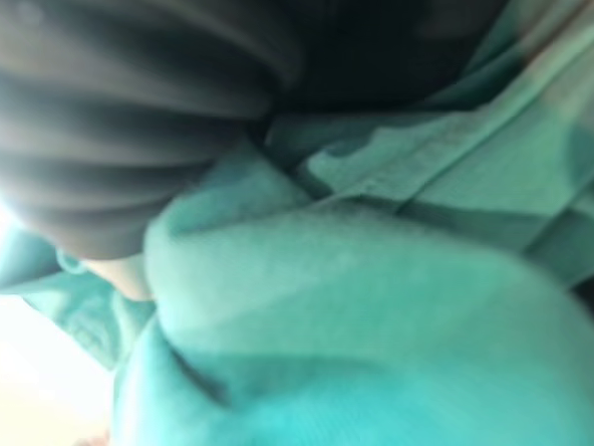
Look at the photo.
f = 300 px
Looking through the camera, the spot at pixel column 330, row 177 is about 2.8 in away.
Going straight from the green cloth at column 356, row 320 to the spot at pixel column 549, row 268 covers 2.3 in.
A straight line from the spot at pixel column 472, row 263 to the spot at pixel column 327, row 29 would be 2.4 in long.
The depth of the green cloth at column 356, row 320 is 2.3 in.
